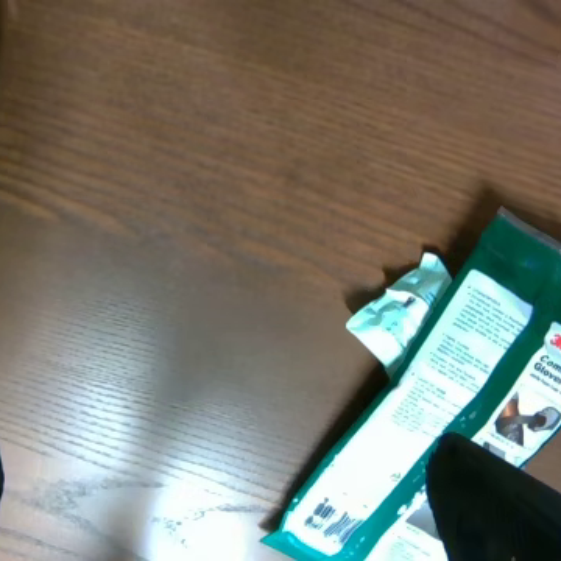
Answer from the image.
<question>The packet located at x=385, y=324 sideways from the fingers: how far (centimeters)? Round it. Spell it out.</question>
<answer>Thirteen centimetres right</answer>
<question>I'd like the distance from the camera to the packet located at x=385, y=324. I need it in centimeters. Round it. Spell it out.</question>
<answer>Thirty-six centimetres</answer>
